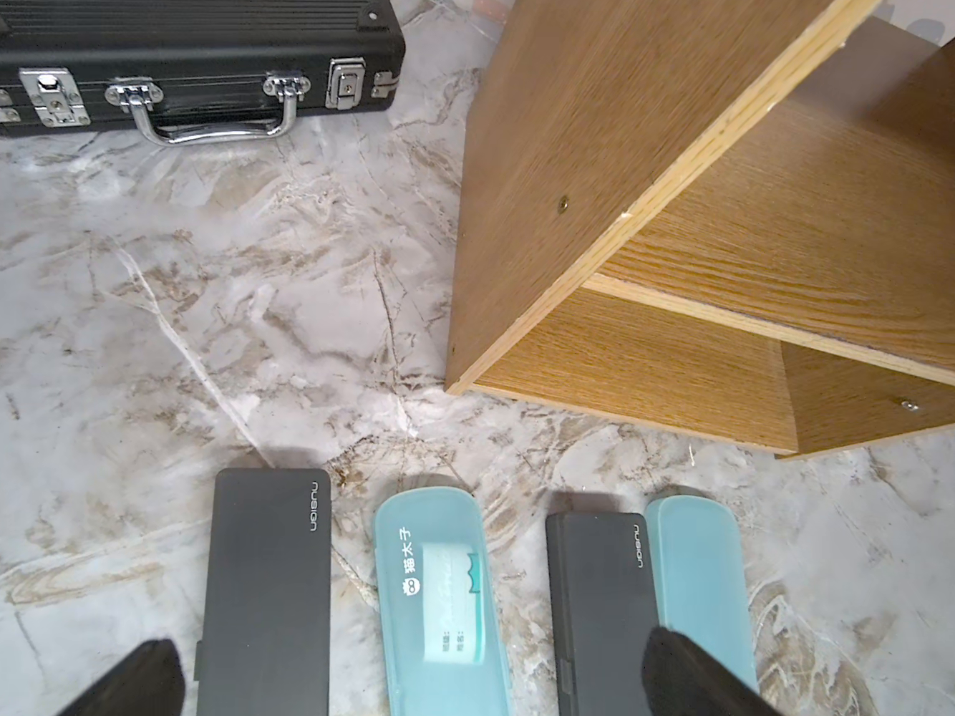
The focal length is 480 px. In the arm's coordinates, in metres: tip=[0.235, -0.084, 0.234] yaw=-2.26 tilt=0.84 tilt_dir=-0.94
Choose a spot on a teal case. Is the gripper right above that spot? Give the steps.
Teal case: at (443, 646)
Spot straight below the gripper: (317, 601)
Offset right in the picture ~ 0.078 m
Offset up in the picture ~ -0.026 m
Picture right, in the arm's axes = (cos(yaw), sin(yaw)) = (cos(-2.26), sin(-2.26)) = (-0.636, -0.772)
Picture up, in the arm's axes = (-sin(yaw), cos(yaw)) = (0.772, -0.636)
Move = offset right * picture right + offset up * picture up = 0.078 * (-0.636, -0.772) + (-0.026) * (0.772, -0.636) = (-0.070, -0.044) m
New position = tip + move = (0.235, -0.084) + (-0.070, -0.044) = (0.165, -0.128) m
Length of the move = sqrt((-0.070)**2 + (-0.044)**2) = 0.083 m
Lined up (within 0.02 m)? 0.083 >= 0.02, so no
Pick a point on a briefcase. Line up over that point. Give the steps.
Briefcase: at (190, 40)
Spot straight below the gripper: (317, 601)
Offset right in the picture ~ -0.109 m
Offset up in the picture ~ 0.326 m
Picture right, in the arm's axes = (cos(yaw), sin(yaw)) = (cos(-2.26), sin(-2.26)) = (-0.636, -0.772)
Picture up, in the arm's axes = (-sin(yaw), cos(yaw)) = (0.772, -0.636)
Move = offset right * picture right + offset up * picture up = -0.109 * (-0.636, -0.772) + 0.326 * (0.772, -0.636) = (0.321, -0.123) m
New position = tip + move = (0.235, -0.084) + (0.321, -0.123) = (0.556, -0.207) m
Length of the move = sqrt(0.321**2 + (-0.123)**2) = 0.344 m
Lined up already (within 0.02 m)? 0.344 >= 0.02, so no
